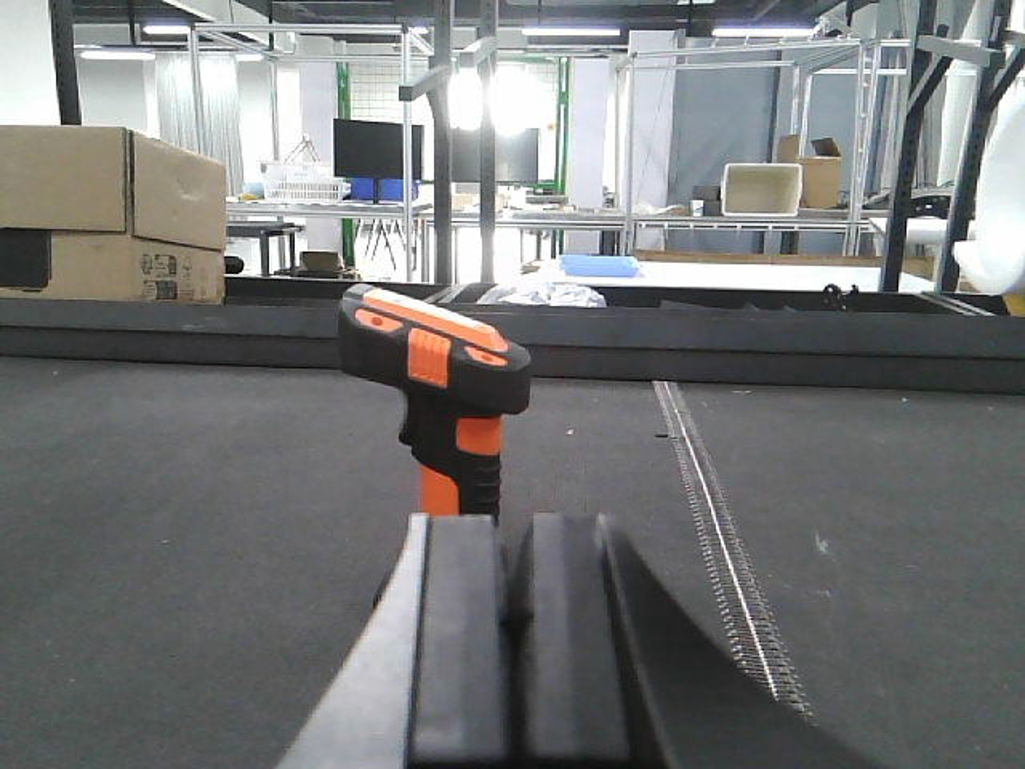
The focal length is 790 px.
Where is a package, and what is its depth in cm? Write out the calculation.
Position in the image: (112, 212)
Opposite edges: (111, 298), (114, 128)
Apparent size = sqrt((114 - 111)^2 + (298 - 128)^2) = 170 px
Actual size ≈ 21.2 cm
Depth = focal length * actual size / apparent size = 790 * 21.2 / 170 = 98.5 cm
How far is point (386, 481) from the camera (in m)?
0.644
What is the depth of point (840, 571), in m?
0.508
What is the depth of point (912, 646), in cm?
43.0
